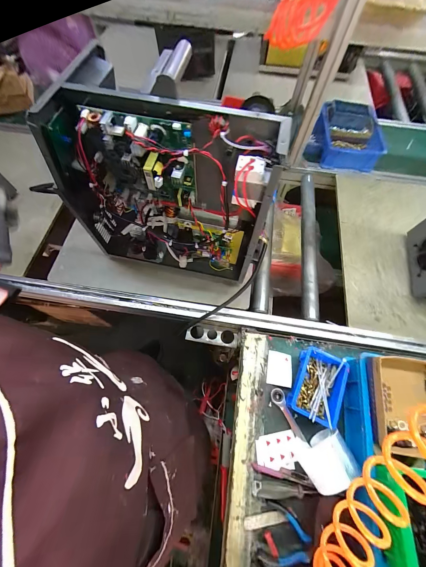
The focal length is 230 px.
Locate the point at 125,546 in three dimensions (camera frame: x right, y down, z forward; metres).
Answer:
(-0.066, 0.199, 0.174)

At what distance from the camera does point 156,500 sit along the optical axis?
0.304m

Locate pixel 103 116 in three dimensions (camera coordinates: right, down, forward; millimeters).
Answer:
(-176, -270, 370)

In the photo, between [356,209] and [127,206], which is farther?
[356,209]

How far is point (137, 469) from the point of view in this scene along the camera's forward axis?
0.224 m

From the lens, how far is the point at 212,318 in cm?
64.2

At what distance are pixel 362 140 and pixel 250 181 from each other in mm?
813

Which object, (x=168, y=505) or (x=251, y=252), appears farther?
(x=251, y=252)

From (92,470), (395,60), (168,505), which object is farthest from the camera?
(395,60)

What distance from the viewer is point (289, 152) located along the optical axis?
30.96 inches

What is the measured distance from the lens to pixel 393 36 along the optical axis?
68.8 centimetres

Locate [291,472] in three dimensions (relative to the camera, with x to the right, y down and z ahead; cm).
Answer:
(16.7, 40.2, 48.9)

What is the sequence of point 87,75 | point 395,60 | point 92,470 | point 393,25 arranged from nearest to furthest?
point 92,470 → point 87,75 → point 393,25 → point 395,60

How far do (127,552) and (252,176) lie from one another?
44.1cm

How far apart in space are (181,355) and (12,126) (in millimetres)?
1341

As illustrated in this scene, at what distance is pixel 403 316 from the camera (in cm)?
65.3

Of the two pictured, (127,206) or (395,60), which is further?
(395,60)

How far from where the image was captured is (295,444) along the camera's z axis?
50.5cm

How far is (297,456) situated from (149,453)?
348 mm

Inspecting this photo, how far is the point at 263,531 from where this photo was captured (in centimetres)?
45.0

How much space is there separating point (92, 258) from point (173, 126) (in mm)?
512

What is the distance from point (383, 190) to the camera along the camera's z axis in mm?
840

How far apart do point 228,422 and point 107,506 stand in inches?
31.84
